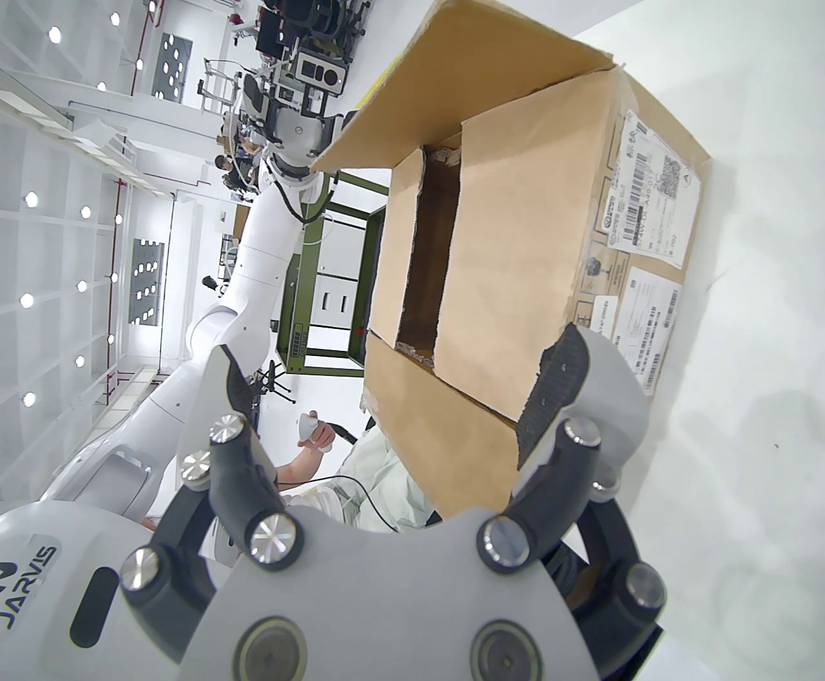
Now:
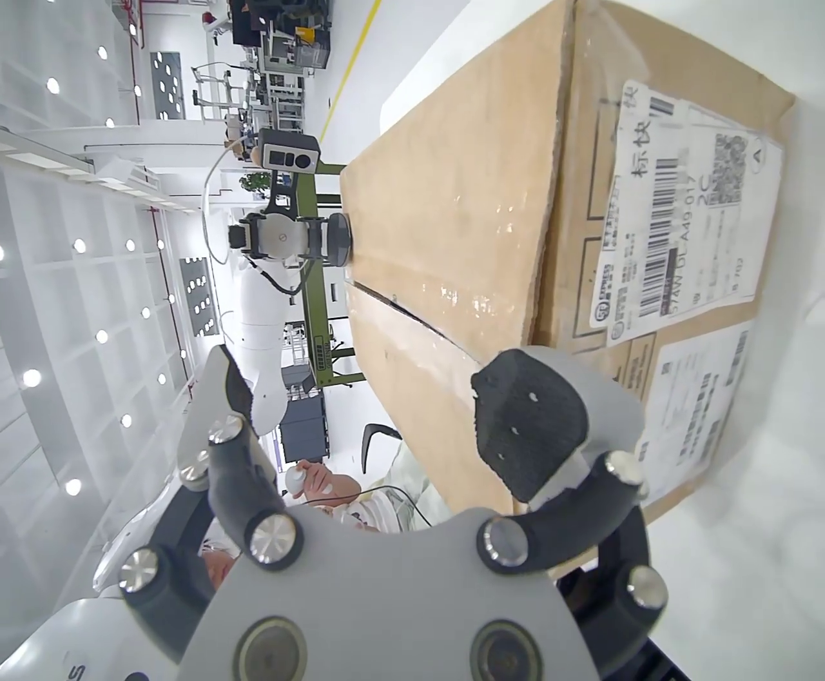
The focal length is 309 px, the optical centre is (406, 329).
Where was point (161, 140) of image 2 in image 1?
[151, 117]
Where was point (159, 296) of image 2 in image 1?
[101, 272]
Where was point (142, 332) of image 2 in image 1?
[72, 306]
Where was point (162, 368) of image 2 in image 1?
[83, 350]
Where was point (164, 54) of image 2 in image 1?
[176, 38]
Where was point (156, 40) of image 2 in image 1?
[173, 24]
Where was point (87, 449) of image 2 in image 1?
out of view
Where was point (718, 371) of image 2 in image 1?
[660, 309]
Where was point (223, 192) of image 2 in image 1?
[200, 183]
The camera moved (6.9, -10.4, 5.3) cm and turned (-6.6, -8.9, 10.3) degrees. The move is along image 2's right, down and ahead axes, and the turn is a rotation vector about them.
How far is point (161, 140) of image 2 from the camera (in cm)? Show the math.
Match in image 1: (151, 117)
Lens distortion: too large to triangulate
Estimated depth ≈ 498.5 cm
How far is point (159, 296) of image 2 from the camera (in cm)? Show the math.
Match in image 1: (101, 272)
Lens distortion: too large to triangulate
Estimated depth ≈ 631.1 cm
